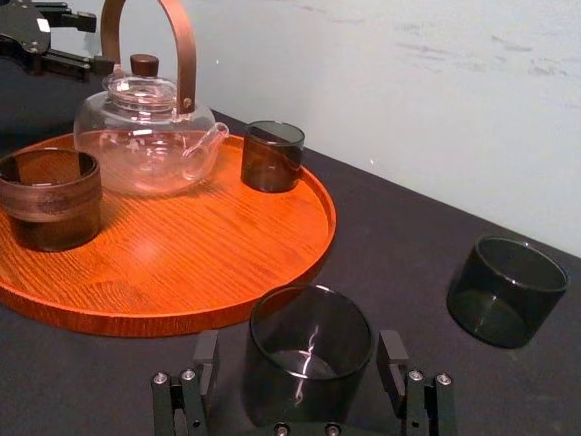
How far does the camera sit from pixel (152, 299)? Use a full sentence.
Answer:
In camera coordinates, pixel (152, 299) has a depth of 0.276 m.
Could you work out the distance between pixel (3, 216) and pixel (528, 389)? Use a full sentence.
Answer:
The distance separating pixel (3, 216) and pixel (528, 389) is roughly 0.424 m.
Distance between pixel (152, 299) and pixel (342, 407) please
Use a full sentence.
Answer:
The distance separating pixel (152, 299) and pixel (342, 407) is roughly 0.151 m.
what is distance of pixel (204, 80) to the camera
Use a full sentence.
Answer:
The distance between the lens and pixel (204, 80) is 0.670 m.
Camera-to-pixel (528, 389) range? Use a full sentence.
Answer:
From the look of it, pixel (528, 389) is 0.264 m from the camera.
Which is the more faraway one, pixel (502, 295) or pixel (342, 407)? Use a full sentence.
Answer:
As for pixel (502, 295) and pixel (342, 407), the farther away is pixel (502, 295).
Which has the lower depth value, pixel (190, 396) or pixel (3, 216)? Use a full sentence.
Answer:
Looking at pixel (190, 396) and pixel (3, 216), what sits nearer the lens is pixel (190, 396).
